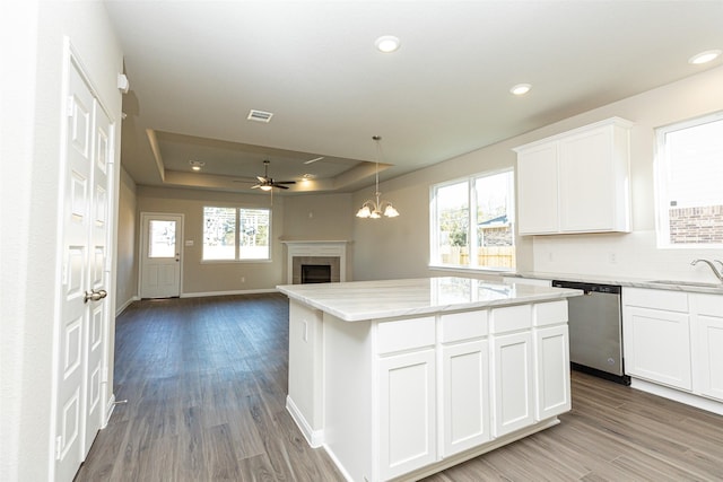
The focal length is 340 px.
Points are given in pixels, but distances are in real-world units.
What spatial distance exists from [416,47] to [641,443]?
3018 millimetres

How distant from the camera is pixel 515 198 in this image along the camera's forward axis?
4.56 m

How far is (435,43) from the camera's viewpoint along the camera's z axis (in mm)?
2426

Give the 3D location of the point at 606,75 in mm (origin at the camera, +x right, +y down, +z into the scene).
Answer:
(2092, -1421, 2906)

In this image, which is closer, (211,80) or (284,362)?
(211,80)

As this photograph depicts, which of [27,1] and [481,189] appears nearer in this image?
[27,1]

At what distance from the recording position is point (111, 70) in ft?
7.42

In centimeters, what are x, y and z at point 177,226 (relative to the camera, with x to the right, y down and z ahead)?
(-437, -35, 809)

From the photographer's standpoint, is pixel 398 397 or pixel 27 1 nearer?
pixel 27 1

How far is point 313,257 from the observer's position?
9008 mm

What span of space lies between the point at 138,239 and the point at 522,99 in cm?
797

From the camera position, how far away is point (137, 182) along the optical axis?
7.33m

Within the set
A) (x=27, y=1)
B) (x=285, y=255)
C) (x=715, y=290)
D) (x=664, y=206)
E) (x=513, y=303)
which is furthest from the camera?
(x=285, y=255)

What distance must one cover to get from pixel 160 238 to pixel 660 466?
29.1ft

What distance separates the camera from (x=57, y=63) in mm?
1393

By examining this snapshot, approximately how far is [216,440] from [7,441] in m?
1.27

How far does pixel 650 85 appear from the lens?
10.1 ft

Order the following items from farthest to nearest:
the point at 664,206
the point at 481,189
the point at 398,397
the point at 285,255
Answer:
the point at 285,255 > the point at 481,189 > the point at 664,206 > the point at 398,397

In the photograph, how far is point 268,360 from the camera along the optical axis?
3729mm

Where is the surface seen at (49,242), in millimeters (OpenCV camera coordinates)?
(-1260, 5, 1370)

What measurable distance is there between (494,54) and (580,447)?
275 cm

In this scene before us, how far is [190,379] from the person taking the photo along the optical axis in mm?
3178

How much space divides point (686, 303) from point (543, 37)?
2.30 meters
